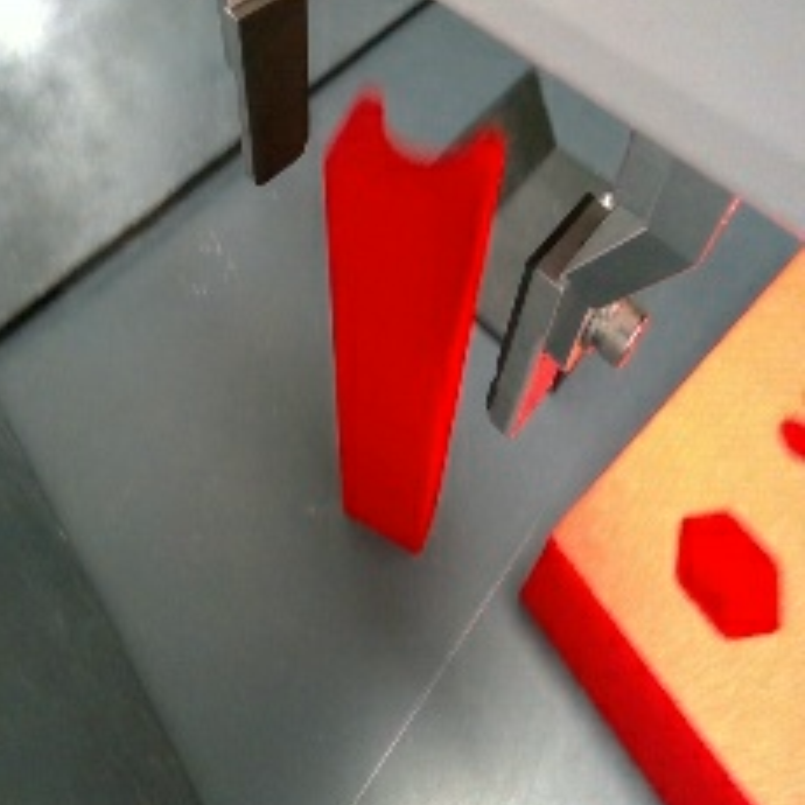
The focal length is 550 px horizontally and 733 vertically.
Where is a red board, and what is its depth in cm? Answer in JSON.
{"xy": [407, 232], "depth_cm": 12.9}
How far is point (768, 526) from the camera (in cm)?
19.2
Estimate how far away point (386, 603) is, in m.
0.23
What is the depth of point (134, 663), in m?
0.23
